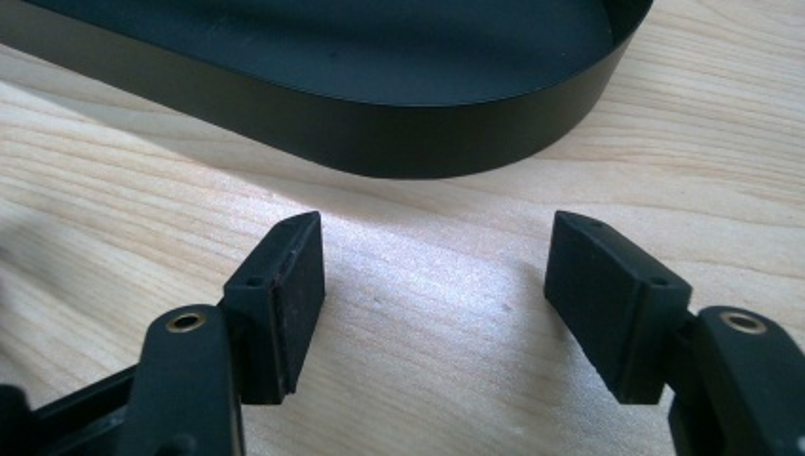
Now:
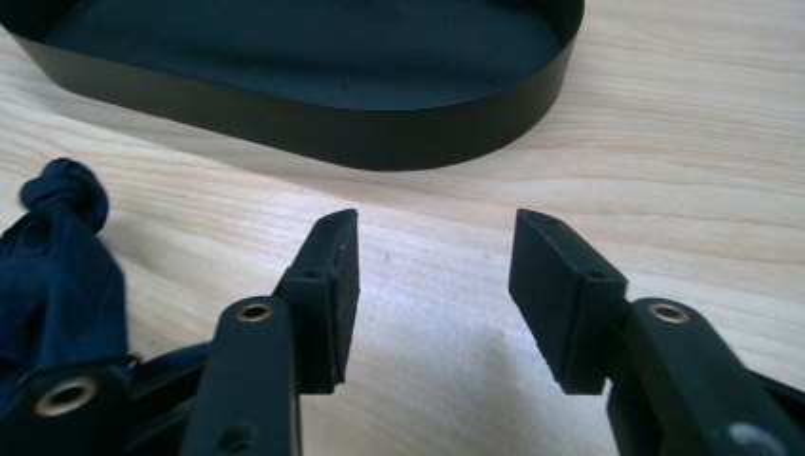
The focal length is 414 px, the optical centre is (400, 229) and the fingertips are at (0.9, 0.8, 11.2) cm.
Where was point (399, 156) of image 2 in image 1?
[399, 160]
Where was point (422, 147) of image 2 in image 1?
[431, 153]
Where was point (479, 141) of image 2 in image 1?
[503, 148]
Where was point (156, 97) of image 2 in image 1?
[87, 54]
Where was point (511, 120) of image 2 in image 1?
[546, 125]
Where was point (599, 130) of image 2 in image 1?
[654, 140]
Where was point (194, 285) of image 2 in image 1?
[117, 326]
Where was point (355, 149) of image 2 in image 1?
[343, 147]
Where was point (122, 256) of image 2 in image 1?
[21, 274]
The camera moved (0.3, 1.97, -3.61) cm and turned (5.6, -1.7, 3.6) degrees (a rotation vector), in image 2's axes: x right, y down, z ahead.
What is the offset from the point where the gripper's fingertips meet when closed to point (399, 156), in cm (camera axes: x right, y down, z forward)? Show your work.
In image 1: (399, 160)
Lens distortion: small
Corrected for the turn = (399, 160) rotated by (-5.6, 1.7, -3.6) degrees = (408, 201)
Parallax in y = 201 - 156 = 45 px
Pixels from centre = 201 - 229 = -28 px
Depth = (focal length × move down - pixels from centre × move ahead) / parallax = (414 × 1.97 - (-28) × (-3.61)) / 45 = (815.58 - 101.08) / 45 = 714.5 / 45 = 15.9 cm
Right of the camera = (x - centre x) × depth / focal length = (399 - 400) × 15.9 / 414 = 0.0 cm
Down from the camera = (y - centre y) × depth / focal length = (156 - 229) × 15.9 / 414 = -2.8 cm
From the fingertips = (right, down, depth) - fingertips = (0.0, -2.8, 15.9) - (0.9, 0.8, 11.2) = (-0.9, -3.6, 4.7) cm
Between the fingers? no
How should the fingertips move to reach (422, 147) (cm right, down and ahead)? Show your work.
In image 1: (431, 153)
Lens distortion: small
Corrected for the turn = (431, 153) rotated by (-5.6, 1.7, -3.6) degrees = (439, 192)
Parallax in y = 192 - 147 = 45 px
Pixels from centre = 192 - 229 = -37 px
Depth = (focal length × move down - pixels from centre × move ahead) / parallax = (414 × 1.97 - (-37) × (-3.61)) / 45 = (815.58 - 133.57) / 45 = 682.01 / 45 = 15.2 cm
Right of the camera = (x - centre x) × depth / focal length = (422 - 400) × 15.2 / 414 = 0.8 cm
Down from the camera = (y - centre y) × depth / focal length = (147 - 229) × 15.2 / 414 = -3.0 cm
From the fingertips = (right, down, depth) - fingertips = (0.8, -3.0, 15.2) - (0.9, 0.8, 11.2) = (-0.1, -3.8, 4.0) cm
Between the fingers? no
